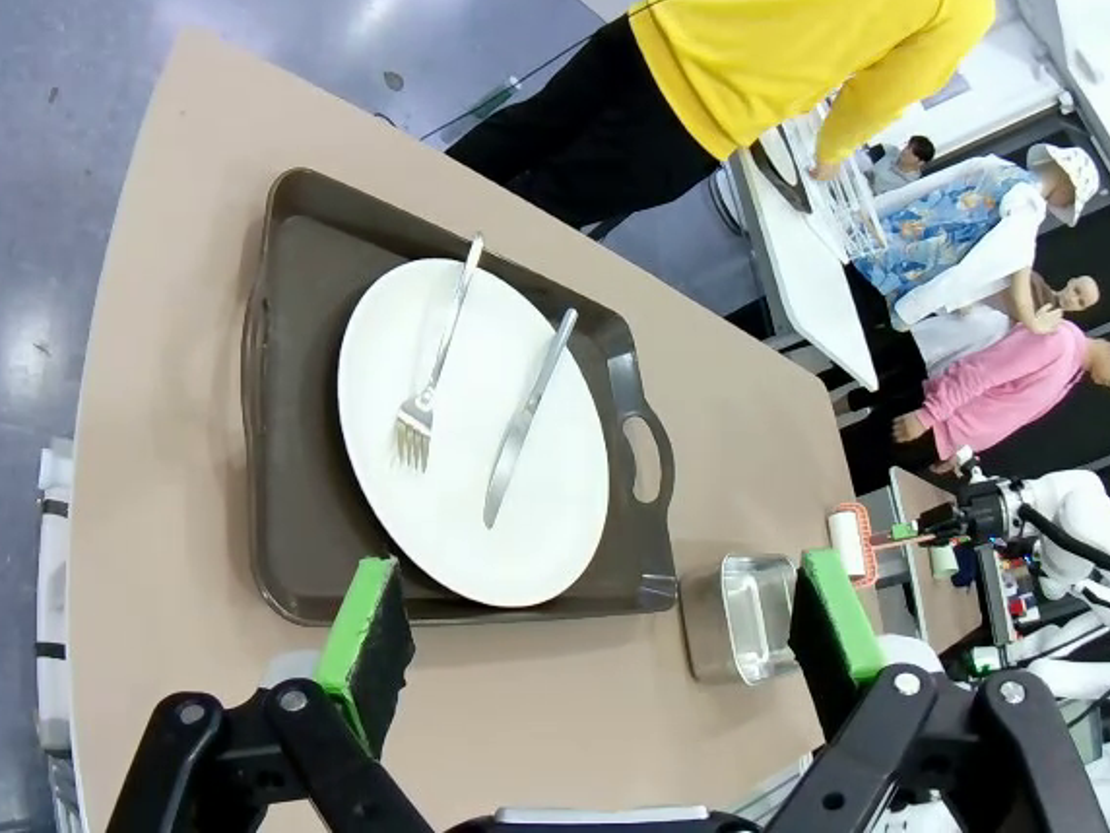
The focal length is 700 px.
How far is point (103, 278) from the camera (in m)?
0.318
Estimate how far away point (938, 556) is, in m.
2.074
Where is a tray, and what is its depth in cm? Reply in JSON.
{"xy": [330, 235], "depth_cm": 45.7}
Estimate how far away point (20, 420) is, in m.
0.859
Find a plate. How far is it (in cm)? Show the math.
Position in the image: (521, 562)
Edge pixels: (399, 268), (546, 598)
Size in the image = sqrt((546 - 399)**2 + (598 - 268)**2) = 361 px
Real size ~ 25.0 cm
Distance = focal length * real size / size in the image = 700 * 25.0 / 361 = 48.5 cm
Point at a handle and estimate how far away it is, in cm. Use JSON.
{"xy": [478, 241], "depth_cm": 52.0}
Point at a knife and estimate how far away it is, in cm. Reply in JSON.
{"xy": [521, 424], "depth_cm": 52.8}
